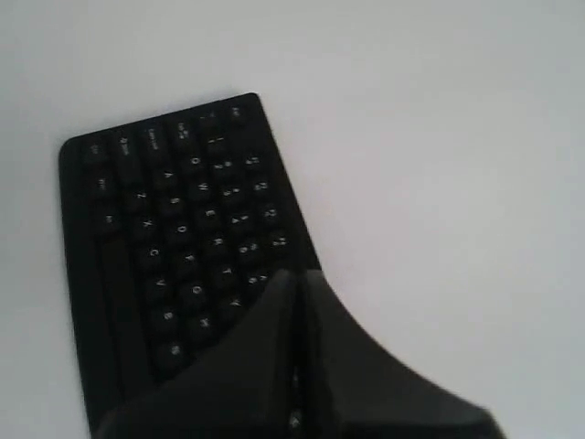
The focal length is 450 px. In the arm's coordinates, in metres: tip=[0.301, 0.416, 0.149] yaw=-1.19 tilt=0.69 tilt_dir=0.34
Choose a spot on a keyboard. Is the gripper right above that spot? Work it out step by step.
Keyboard: at (181, 214)
Going straight down, the gripper lands at: (277, 344)
Error right in the picture ≈ -0.062 m
Error up in the picture ≈ 0.074 m
Picture right, in the arm's axes = (cos(yaw), sin(yaw)) = (cos(-1.19), sin(-1.19)) = (0.372, -0.928)
Picture up, in the arm's axes = (-sin(yaw), cos(yaw)) = (0.928, 0.372)
Move = error right · picture right + error up · picture up = -0.062 · (0.372, -0.928) + 0.074 · (0.928, 0.372) = (0.046, 0.085) m
New position = tip + move = (0.301, 0.416) + (0.046, 0.085) = (0.347, 0.501) m
Length of the move = √(0.046² + 0.085²) = 0.097 m
Lined up (within 0.02 m)? 0.097 ≥ 0.02, so no
